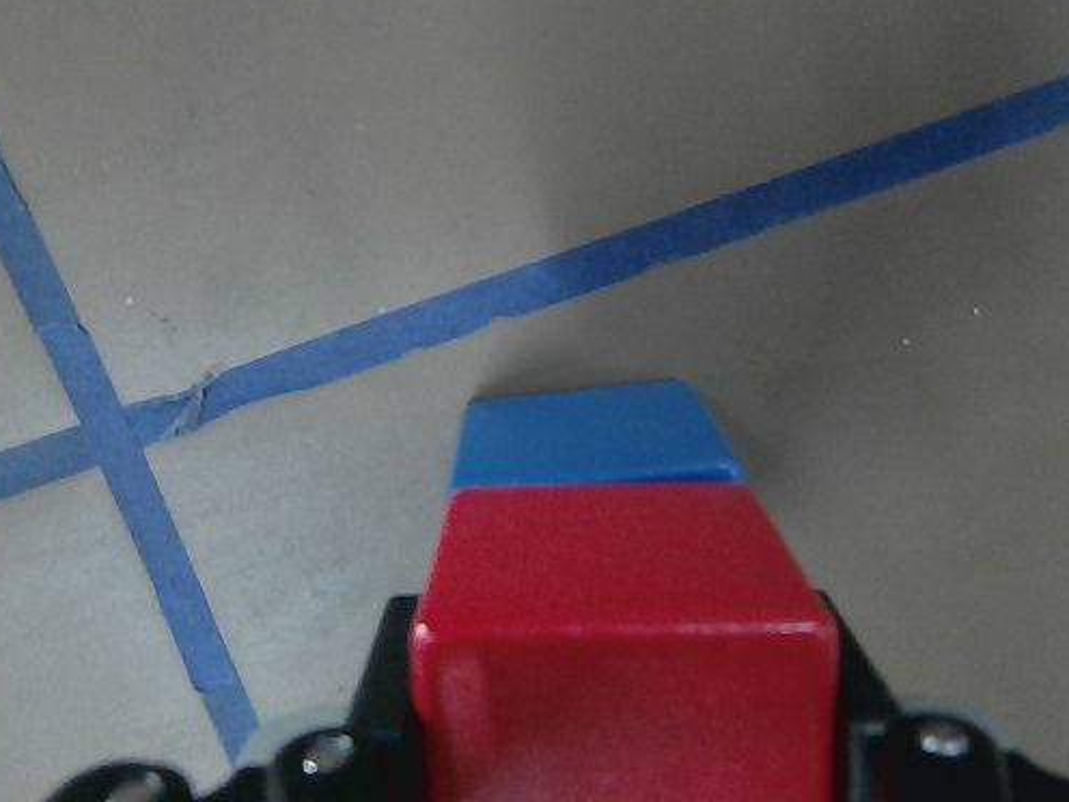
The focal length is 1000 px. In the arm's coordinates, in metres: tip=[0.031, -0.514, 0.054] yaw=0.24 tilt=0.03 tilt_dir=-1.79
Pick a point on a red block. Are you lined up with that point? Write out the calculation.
Red block: pixel (623, 641)
Going straight down, the gripper lands at: (606, 652)
Offset right in the picture ~ 0.000 m
Offset up in the picture ~ 0.021 m
Picture right, in the arm's axes = (cos(yaw), sin(yaw)) = (cos(0.24), sin(0.24)) = (0.971, 0.238)
Picture up, in the arm's axes = (-sin(yaw), cos(yaw)) = (-0.238, 0.971)
Move = offset right * picture right + offset up * picture up = 0.000 * (0.971, 0.238) + 0.021 * (-0.238, 0.971) = (-0.005, 0.020) m
Goal = tip + move = (0.031, -0.514) + (-0.005, 0.020) = (0.026, -0.494) m
Distance to move = sqrt((-0.005)**2 + 0.020**2) = 0.021 m
Lined up (within 0.02 m)? 0.021 >= 0.02, so no
